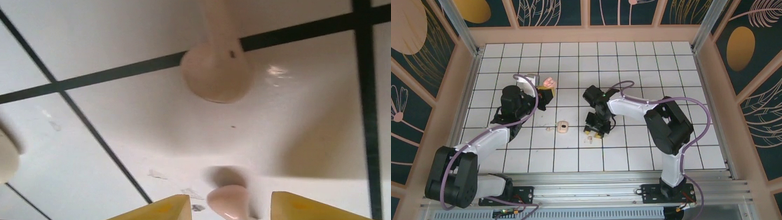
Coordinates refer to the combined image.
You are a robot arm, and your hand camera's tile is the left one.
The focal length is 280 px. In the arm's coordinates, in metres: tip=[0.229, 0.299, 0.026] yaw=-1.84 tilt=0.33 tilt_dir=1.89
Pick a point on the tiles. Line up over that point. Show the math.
Tiles: at (105, 5)
Going straight down, the gripper lands at: (240, 173)
Offset right in the image ≈ -0.038 m
Offset up in the image ≈ 0.061 m
Image right, in the arm's axes = (cos(yaw), sin(yaw)) = (cos(-1.84), sin(-1.84)) = (-0.266, -0.964)
Image up, in the arm's axes = (-sin(yaw), cos(yaw)) = (0.964, -0.266)
Move = offset right × image right + offset up × image up = -0.038 × (-0.266, -0.964) + 0.061 × (0.964, -0.266) = (0.069, 0.020) m
Goal = tip + move = (0.229, 0.299) + (0.069, 0.020) = (0.298, 0.319) m
Distance to move = √(0.069² + 0.020²) = 0.072 m
Already lined up (within 0.02 m)? 0.072 ≥ 0.02, so no
